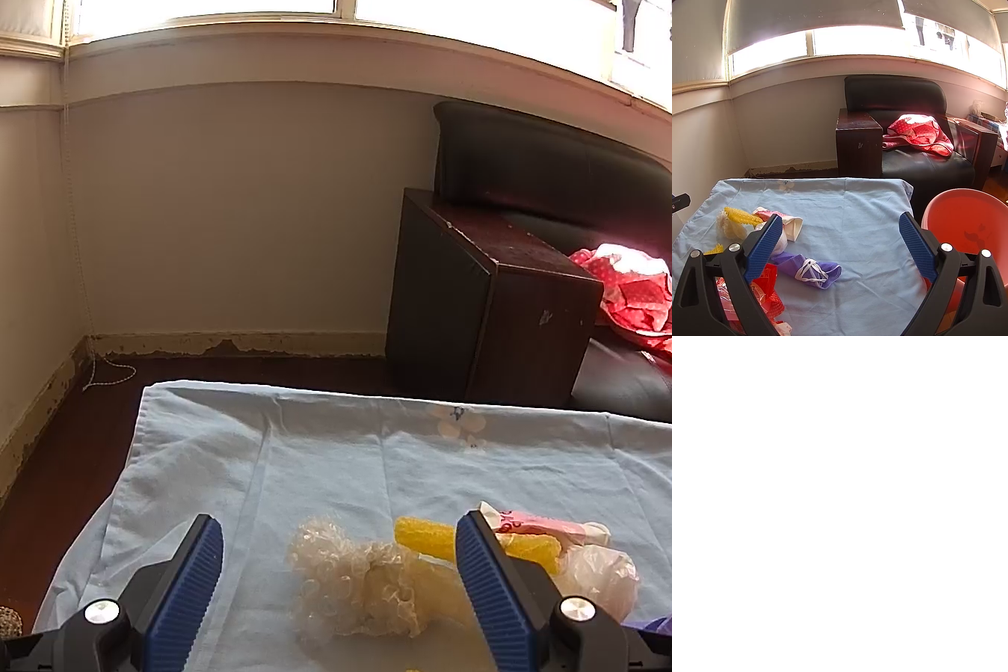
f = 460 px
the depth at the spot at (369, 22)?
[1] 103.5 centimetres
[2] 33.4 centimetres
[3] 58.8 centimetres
1
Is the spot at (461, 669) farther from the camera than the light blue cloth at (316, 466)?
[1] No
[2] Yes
1
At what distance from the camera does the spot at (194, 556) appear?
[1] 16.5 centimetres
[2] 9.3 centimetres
2
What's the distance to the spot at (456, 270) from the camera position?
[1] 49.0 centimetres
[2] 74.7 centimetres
2
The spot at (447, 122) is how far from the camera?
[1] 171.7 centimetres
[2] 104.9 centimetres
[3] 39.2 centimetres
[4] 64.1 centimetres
2
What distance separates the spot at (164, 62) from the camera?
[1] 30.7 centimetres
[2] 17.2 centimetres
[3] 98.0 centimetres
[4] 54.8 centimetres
3
